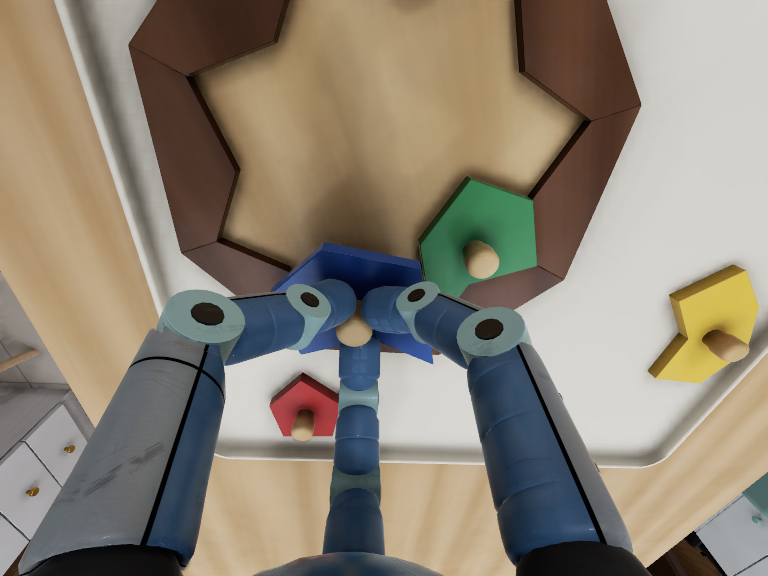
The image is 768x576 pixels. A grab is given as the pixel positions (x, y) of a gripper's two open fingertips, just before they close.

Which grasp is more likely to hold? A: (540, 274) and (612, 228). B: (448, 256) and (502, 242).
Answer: B

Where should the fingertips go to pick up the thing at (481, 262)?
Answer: [[443, 274], [510, 230]]

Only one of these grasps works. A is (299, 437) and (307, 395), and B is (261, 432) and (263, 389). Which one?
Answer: A

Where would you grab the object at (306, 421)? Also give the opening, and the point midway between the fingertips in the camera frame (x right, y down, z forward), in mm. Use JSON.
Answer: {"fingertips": [[278, 414], [331, 421]], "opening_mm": 37, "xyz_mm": [-56, 92, 225]}

